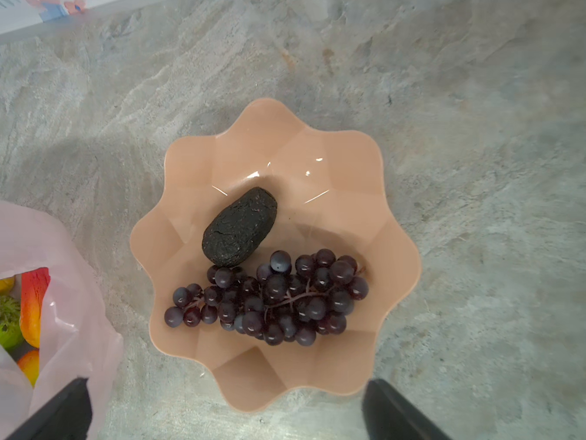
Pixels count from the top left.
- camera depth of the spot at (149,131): 357mm.
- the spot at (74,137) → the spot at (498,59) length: 505mm.
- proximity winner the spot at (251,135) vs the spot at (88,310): The spot at (88,310).
